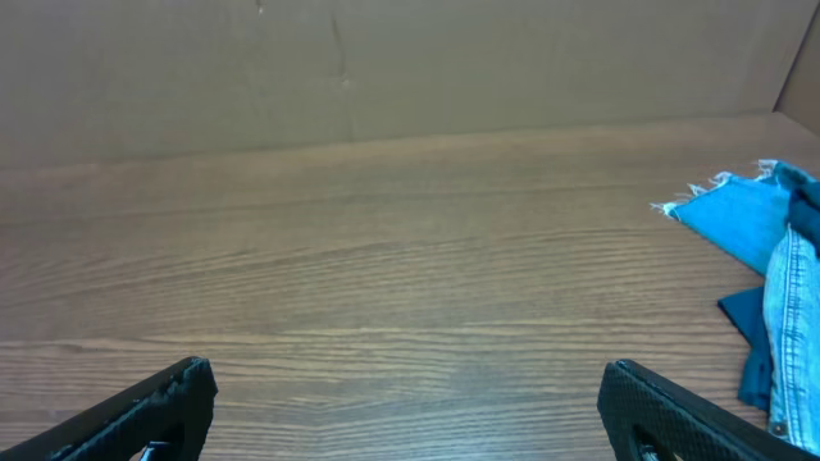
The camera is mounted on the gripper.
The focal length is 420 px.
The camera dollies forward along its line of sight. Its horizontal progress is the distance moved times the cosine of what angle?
40°.
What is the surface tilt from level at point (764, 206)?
4°.
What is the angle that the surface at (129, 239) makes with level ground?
0°.
